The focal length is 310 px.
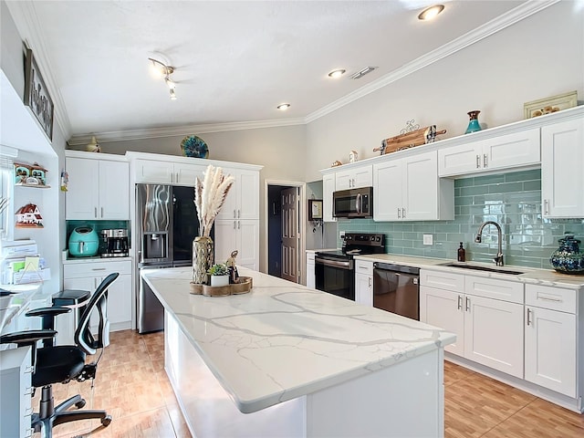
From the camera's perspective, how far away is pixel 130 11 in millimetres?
1876

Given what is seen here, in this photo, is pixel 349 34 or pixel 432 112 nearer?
pixel 349 34

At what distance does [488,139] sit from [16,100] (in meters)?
3.40

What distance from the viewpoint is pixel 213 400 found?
153cm

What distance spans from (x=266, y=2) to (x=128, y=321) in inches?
147

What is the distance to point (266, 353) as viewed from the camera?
3.28 feet

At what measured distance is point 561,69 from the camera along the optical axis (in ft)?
8.41

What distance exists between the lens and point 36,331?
66.0 inches

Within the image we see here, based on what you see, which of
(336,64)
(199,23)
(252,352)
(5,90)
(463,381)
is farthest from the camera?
(336,64)

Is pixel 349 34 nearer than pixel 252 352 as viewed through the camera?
No

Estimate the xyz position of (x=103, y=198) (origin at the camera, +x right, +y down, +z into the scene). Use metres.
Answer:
(-2.33, -0.25, 3.89)

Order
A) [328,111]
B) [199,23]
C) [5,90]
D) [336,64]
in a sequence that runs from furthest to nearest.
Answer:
[328,111]
[336,64]
[199,23]
[5,90]

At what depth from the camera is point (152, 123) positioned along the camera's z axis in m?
4.24

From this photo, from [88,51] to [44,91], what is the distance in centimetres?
44

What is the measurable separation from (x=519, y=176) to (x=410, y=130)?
1348 millimetres

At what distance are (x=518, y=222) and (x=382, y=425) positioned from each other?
2.60 m

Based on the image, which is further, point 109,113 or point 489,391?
point 109,113

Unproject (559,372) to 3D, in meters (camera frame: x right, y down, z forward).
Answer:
(1.83, 1.05, 2.15)

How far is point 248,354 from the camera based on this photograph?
39.1 inches

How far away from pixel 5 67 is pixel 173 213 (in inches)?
99.2

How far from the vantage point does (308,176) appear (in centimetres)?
559

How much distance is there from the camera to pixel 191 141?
441 centimetres

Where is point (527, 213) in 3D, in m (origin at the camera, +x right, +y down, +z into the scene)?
(2.07, -0.05, 2.77)
